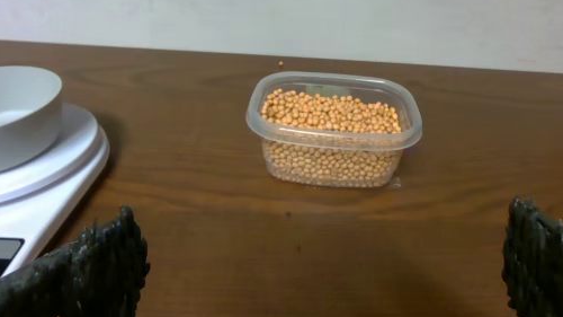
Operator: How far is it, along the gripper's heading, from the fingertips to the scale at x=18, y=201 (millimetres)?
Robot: 155 mm
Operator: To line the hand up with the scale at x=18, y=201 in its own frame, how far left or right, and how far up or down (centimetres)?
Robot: left: 23.3 cm, down: 10.7 cm
